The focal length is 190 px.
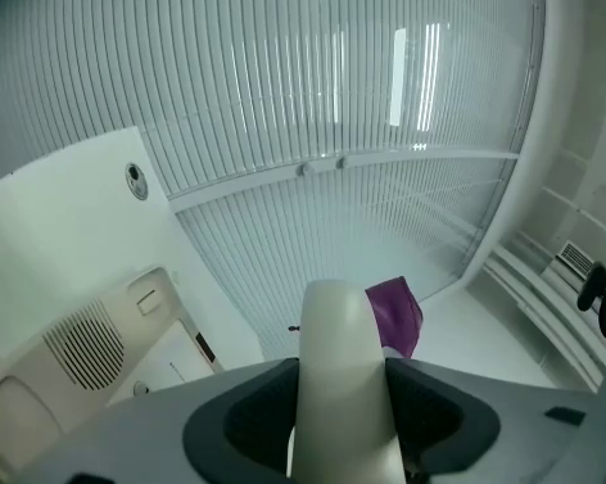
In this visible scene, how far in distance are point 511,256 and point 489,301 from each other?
478 mm

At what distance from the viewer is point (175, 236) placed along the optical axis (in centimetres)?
41.3

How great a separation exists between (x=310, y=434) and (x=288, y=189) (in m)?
0.507

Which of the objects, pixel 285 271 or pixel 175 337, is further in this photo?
pixel 285 271

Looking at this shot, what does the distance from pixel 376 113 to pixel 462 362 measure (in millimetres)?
1528

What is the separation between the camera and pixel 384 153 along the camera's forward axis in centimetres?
50.5

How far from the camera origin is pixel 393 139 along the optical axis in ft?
1.643

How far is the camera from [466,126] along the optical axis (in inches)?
20.46

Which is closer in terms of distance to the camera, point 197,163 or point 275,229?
point 197,163

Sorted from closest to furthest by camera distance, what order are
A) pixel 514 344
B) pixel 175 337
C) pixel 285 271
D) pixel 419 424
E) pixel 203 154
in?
pixel 419 424
pixel 175 337
pixel 203 154
pixel 285 271
pixel 514 344

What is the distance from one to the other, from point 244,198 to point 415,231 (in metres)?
0.694

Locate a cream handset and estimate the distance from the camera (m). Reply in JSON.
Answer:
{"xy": [337, 340], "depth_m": 0.092}

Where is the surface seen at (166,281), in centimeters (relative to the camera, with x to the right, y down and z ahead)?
(-14.0, 3.6, 18.3)

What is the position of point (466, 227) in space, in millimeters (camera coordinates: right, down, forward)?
(948, -110, 892)

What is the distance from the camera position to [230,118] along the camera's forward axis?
0.389m

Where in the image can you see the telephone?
(82, 369)

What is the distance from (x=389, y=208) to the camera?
2.133 feet

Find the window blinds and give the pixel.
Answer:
(317, 77)

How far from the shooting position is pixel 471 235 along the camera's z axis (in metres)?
0.961

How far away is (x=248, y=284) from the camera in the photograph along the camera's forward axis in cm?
65.4
